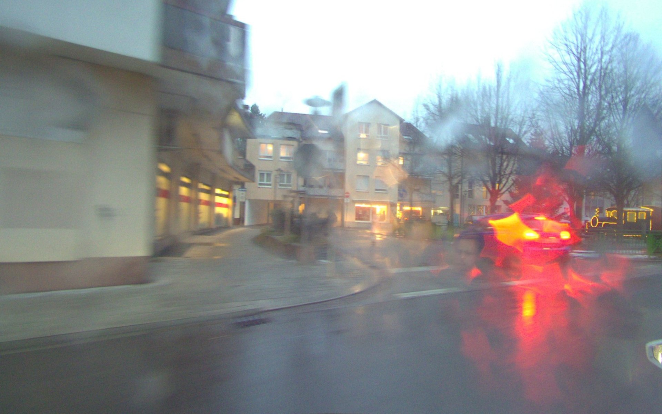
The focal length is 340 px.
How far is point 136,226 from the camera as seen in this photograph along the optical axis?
613 centimetres

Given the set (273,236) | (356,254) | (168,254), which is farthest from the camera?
(273,236)

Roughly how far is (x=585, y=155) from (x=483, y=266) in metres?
12.3

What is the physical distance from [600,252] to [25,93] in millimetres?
16451

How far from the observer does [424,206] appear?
39.7 meters

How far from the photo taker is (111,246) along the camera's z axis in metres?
5.95

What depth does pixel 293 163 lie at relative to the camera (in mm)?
9081

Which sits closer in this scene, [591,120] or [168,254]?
[168,254]

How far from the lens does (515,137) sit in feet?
58.0

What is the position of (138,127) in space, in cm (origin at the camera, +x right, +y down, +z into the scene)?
(-353, -142, 615)

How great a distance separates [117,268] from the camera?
6.01m

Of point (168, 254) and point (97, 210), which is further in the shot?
point (168, 254)

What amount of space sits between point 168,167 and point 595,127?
19923mm

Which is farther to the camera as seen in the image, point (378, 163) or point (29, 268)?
point (378, 163)

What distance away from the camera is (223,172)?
21.7 meters

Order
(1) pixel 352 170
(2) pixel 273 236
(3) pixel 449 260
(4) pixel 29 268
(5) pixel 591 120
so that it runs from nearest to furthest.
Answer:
(4) pixel 29 268
(3) pixel 449 260
(2) pixel 273 236
(5) pixel 591 120
(1) pixel 352 170

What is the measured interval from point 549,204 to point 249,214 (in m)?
26.6

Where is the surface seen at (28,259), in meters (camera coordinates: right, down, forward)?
(-4.83, 0.77, 5.39)

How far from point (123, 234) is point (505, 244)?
9009mm

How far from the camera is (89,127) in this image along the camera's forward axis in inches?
228

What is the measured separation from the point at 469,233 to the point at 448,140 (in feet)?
29.2

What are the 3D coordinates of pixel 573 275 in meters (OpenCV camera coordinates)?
(5.81, 1.53, 8.21)

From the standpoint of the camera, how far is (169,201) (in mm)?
12682
